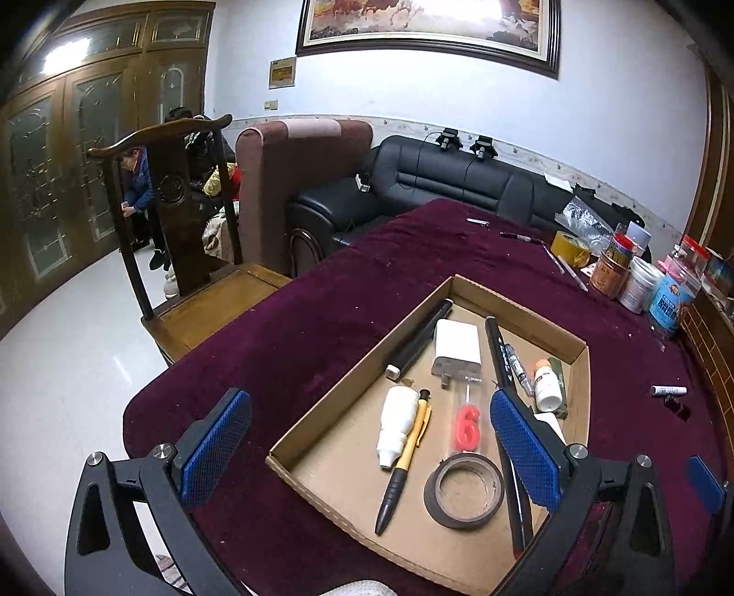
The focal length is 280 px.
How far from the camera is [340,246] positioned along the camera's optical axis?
1.257m

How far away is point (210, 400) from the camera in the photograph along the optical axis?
0.652 feet

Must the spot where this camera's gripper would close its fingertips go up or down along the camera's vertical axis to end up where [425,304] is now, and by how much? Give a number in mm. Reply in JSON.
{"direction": "up", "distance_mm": 40}

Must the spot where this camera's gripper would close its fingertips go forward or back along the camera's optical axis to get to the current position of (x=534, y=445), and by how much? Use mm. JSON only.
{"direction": "back", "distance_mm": 62}

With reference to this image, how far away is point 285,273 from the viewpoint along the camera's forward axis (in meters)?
1.494

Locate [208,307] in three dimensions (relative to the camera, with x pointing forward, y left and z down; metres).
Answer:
(0.663, 0.422, -0.005)

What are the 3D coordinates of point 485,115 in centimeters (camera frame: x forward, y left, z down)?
(126.8, -69.3, -114.4)

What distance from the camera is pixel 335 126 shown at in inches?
51.05

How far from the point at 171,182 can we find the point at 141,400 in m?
0.622

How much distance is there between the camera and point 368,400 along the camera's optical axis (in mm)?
229

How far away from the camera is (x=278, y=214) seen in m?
1.263

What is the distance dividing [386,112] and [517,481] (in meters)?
1.957

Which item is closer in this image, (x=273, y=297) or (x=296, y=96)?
(x=273, y=297)

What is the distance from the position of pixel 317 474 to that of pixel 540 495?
15.7cm

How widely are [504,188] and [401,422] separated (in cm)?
146.7

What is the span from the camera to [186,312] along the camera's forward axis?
63.6 centimetres

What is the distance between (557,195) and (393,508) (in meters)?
1.600

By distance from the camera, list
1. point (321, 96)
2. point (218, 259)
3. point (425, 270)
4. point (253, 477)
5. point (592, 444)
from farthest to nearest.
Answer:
point (321, 96), point (218, 259), point (425, 270), point (592, 444), point (253, 477)

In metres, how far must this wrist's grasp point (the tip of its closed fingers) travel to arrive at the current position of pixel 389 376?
0.120

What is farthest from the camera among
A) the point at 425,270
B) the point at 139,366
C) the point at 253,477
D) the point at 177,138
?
the point at 139,366

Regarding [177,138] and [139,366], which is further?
[139,366]

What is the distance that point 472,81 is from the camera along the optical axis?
3.844 ft

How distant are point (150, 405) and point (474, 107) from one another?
1.868 metres

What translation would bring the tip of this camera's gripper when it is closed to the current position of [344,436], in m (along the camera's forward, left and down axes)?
(0.071, 0.017, 0.062)

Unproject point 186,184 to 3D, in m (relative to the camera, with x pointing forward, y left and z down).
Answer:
(0.583, 0.481, -0.333)

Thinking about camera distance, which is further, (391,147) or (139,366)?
(391,147)

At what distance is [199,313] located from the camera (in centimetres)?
64.3
